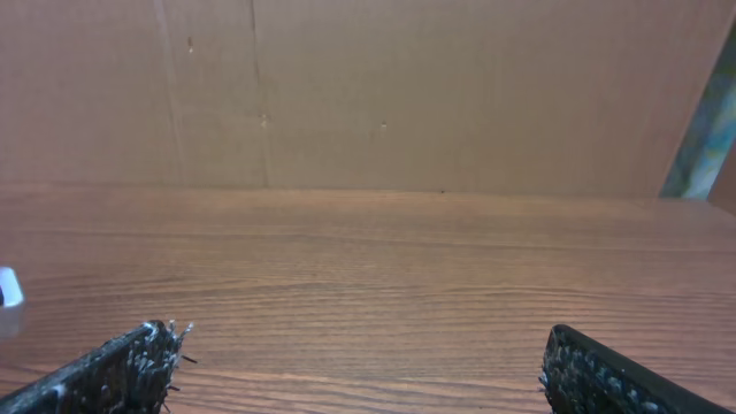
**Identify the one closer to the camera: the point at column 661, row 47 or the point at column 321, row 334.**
point at column 321, row 334

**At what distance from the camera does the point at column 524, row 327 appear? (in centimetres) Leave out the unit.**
34.6

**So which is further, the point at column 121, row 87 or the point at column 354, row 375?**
point at column 121, row 87

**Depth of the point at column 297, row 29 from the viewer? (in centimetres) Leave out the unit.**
53.3

